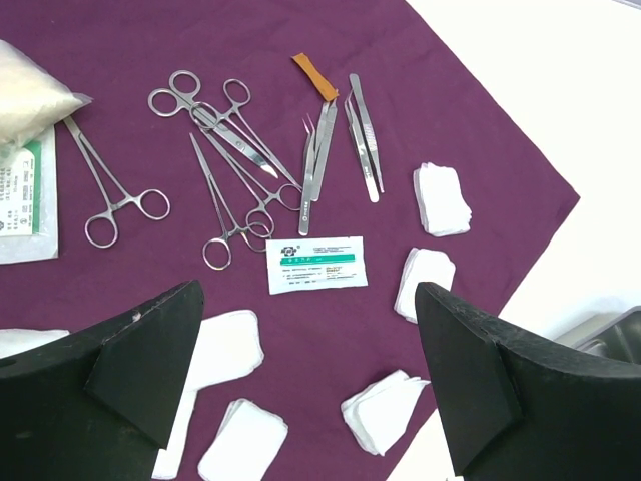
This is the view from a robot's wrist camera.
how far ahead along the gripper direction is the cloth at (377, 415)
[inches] 0.7 in.
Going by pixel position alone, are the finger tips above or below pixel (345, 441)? The finger tips appear above pixel (345, 441) in the photo.
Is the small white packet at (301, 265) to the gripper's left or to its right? Left, no doubt.
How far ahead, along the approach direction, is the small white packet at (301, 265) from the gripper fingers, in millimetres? I'd say 132 mm.
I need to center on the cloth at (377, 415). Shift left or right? Right.
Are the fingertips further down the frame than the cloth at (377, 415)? No.
